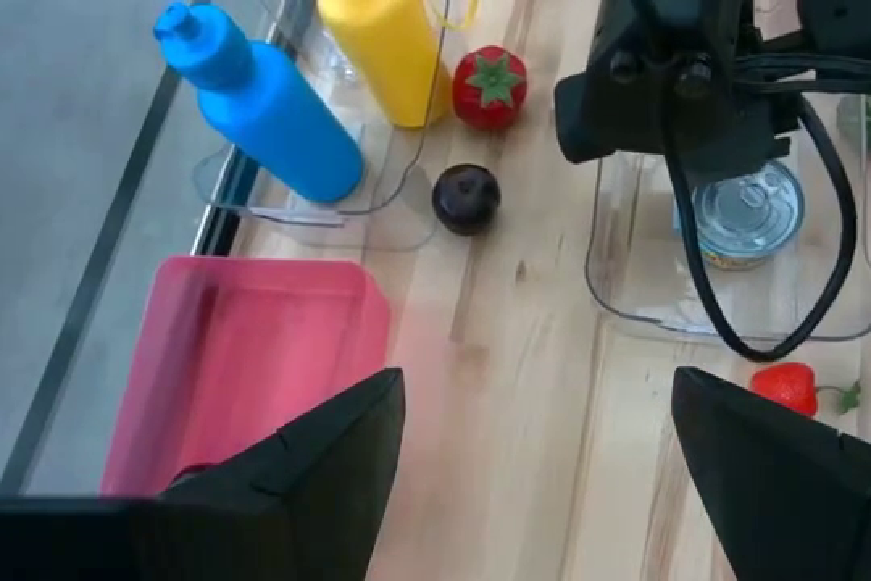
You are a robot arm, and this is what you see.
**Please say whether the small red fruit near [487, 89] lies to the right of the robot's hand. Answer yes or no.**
No

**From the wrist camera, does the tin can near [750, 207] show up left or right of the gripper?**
Right

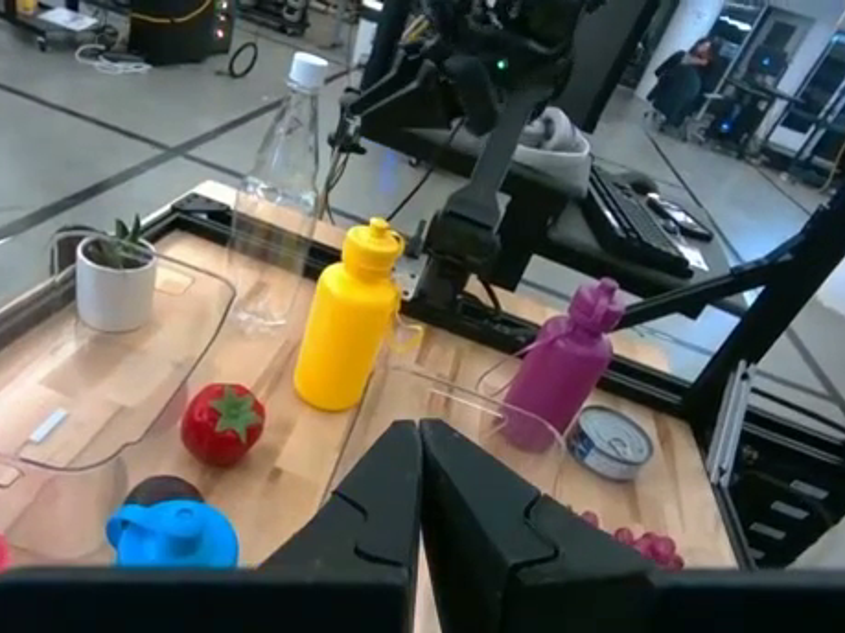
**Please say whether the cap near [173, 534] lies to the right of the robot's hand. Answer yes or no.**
No

